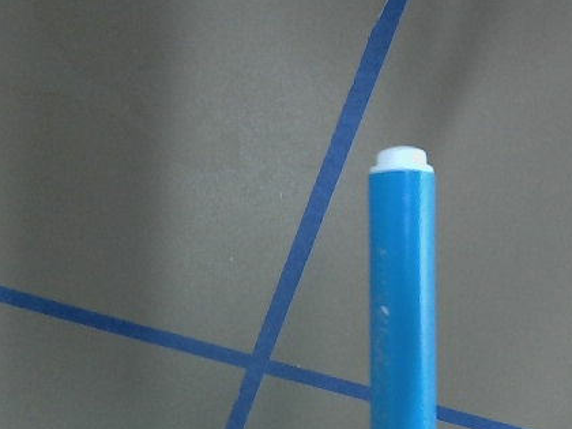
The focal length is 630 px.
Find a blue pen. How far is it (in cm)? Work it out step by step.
Position in the image: (403, 177)
Endpoints: (370, 344), (434, 344)
Size in pixels = 434 - 370 = 64 px
Real size ~ 1.3 cm
Distance from the camera = focal length * real size / size in pixels = 630 * 1.3 / 64 = 12.8 cm
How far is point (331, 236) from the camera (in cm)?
32.1
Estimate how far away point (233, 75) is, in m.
0.29
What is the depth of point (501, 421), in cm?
37.2
